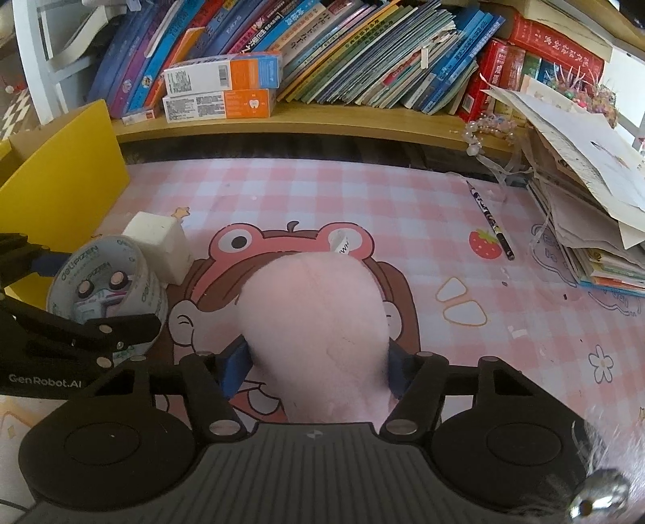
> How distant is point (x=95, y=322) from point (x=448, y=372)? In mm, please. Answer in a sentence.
I get 152 mm.
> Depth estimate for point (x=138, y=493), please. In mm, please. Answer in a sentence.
It's 34 mm away.
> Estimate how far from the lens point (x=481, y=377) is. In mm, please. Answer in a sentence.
The depth is 70 mm.
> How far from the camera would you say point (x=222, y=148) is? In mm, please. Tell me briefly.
Roughly 388 mm.
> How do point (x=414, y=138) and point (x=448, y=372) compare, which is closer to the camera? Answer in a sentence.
Point (x=448, y=372) is the nearer one.
